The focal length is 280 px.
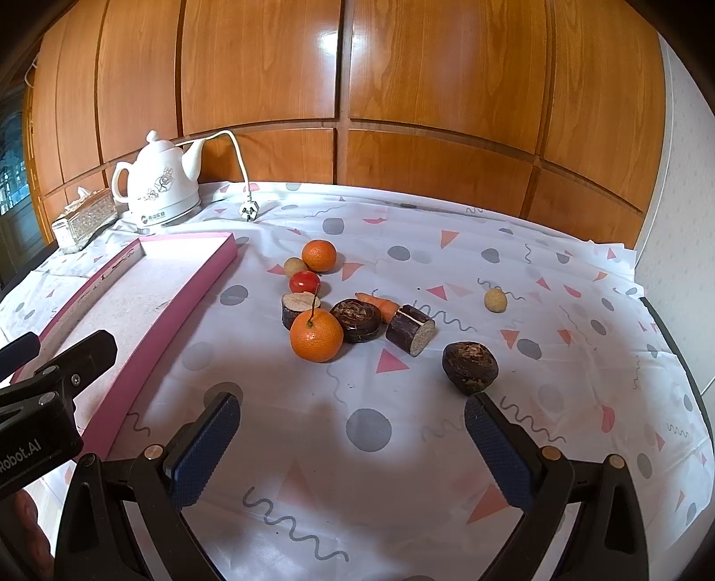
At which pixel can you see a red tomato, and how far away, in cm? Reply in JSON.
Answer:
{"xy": [304, 282], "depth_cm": 26.0}

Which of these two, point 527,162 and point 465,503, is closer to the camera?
point 465,503

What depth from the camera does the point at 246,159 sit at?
1.588 ft

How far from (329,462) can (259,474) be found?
4.3cm

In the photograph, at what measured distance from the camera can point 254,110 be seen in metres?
0.412

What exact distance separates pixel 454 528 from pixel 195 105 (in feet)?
2.487

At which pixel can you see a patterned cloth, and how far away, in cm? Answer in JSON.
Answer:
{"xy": [559, 358], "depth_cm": 22.3}

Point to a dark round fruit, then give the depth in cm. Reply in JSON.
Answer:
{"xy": [469, 367], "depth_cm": 18.8}

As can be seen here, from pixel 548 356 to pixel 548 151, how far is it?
0.422 m

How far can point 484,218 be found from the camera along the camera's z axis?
460mm

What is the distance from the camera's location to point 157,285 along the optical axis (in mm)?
271

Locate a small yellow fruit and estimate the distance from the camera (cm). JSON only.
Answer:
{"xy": [496, 300], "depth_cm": 26.9}

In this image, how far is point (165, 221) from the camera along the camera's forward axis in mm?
409

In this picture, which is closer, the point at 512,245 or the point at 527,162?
the point at 512,245

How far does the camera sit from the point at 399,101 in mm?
376

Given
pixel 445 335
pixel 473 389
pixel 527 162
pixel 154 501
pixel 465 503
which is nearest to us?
pixel 154 501

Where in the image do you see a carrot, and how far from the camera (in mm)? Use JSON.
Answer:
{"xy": [380, 304], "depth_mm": 249}

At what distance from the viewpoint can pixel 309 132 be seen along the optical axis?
43.9cm

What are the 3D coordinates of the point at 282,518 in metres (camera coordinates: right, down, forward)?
(-0.038, 0.115, 0.118)

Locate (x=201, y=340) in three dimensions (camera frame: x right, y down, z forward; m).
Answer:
(-0.130, 0.025, 0.214)

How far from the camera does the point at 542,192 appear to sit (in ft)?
1.372

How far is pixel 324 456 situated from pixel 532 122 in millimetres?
597
